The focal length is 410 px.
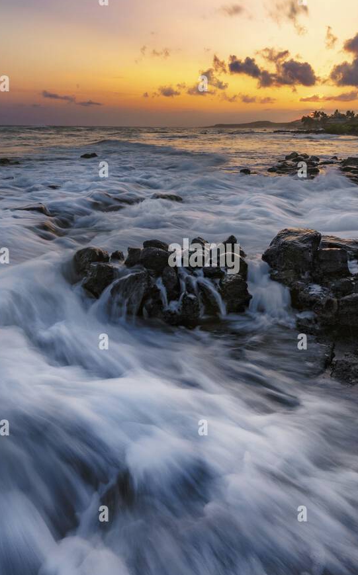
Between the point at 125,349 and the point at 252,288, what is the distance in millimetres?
2470

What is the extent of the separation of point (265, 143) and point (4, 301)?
5479 cm

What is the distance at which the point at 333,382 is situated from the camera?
488cm

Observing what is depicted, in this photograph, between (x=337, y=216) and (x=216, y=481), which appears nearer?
(x=216, y=481)

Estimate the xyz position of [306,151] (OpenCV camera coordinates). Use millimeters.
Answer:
(11984, -12779, 37491)

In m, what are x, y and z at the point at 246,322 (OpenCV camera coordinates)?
(1.10, 0.56, 6.52)

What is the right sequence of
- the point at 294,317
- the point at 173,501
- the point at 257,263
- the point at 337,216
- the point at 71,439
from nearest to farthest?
1. the point at 173,501
2. the point at 71,439
3. the point at 294,317
4. the point at 257,263
5. the point at 337,216

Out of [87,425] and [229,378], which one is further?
[229,378]

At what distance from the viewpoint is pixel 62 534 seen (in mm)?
3469

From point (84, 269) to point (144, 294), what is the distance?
1.69 m

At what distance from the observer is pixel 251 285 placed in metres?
7.17

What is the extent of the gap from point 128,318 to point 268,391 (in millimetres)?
2686

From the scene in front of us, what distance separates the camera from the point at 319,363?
17.3ft

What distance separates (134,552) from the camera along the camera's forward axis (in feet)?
10.5

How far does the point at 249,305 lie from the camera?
22.4 feet

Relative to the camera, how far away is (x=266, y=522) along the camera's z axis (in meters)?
3.39

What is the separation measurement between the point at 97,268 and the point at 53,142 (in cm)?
5110

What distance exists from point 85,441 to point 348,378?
123 inches

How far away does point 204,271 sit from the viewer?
6.98 meters

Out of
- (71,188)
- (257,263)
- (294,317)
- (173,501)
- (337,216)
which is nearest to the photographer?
(173,501)

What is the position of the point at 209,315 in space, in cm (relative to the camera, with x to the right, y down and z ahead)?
(51, 46, 671)

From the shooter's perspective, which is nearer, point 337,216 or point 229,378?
point 229,378

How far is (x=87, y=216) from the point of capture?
44.4ft
